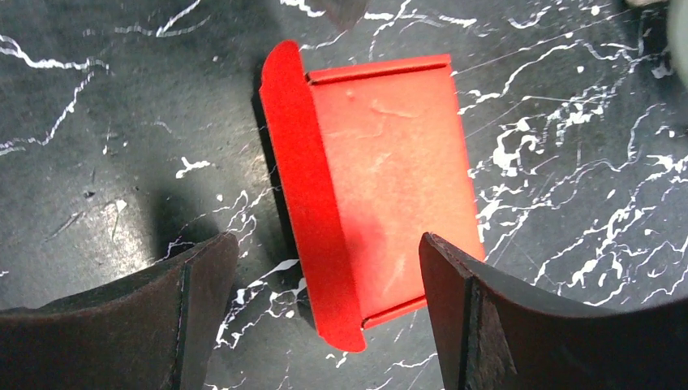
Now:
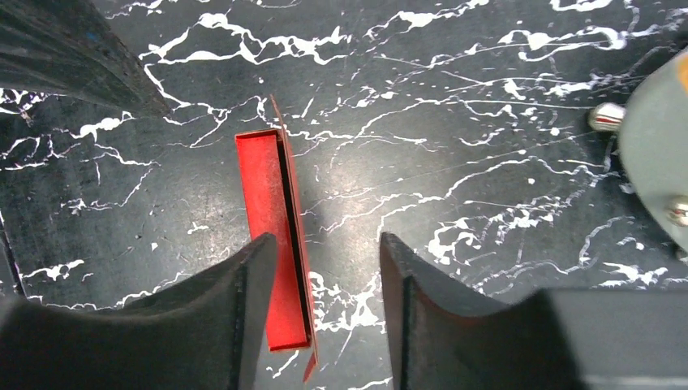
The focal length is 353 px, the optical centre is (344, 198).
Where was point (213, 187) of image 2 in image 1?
[207, 98]
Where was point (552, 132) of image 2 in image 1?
[593, 11]
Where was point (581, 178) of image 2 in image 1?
[621, 64]
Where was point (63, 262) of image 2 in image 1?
out of view
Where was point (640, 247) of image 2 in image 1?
[672, 135]
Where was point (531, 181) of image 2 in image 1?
[580, 70]
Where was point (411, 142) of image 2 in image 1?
[459, 24]
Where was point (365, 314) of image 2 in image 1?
hidden
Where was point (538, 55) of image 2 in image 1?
out of view
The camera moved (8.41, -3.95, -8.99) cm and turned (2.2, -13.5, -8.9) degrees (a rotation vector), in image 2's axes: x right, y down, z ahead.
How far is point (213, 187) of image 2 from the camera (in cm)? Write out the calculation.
In image 1: (207, 98)
Lens distortion: small
Without the rotation = (207, 98) rotated by (-2.2, 13.5, 8.9) degrees = (311, 105)
Shift in x = 311 - 213 = 98 px
Pixels from centre = 311 - 344 = -33 px
Depth = (focal length · move right - pixels from centre · move ahead) / shift = (353 · 8.41 - (-33) · (-8.99)) / 98 = (2968.73 - 296.67) / 98 = 2672.06 / 98 = 27.3 cm
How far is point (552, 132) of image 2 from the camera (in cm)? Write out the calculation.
In image 1: (593, 11)
Lens distortion: small
Without the rotation = (593, 11) rotated by (-2.2, 13.5, 8.9) degrees = (772, 41)
Shift in x = 772 - 552 = 220 px
Pixels from centre = 772 - 344 = 428 px
Depth = (focal length · move right - pixels from centre · move ahead) / shift = (353 · 8.41 - 428 · (-8.99)) / 220 = (2968.73 - (-3847.72)) / 220 = 6816.45 / 220 = 31.0 cm
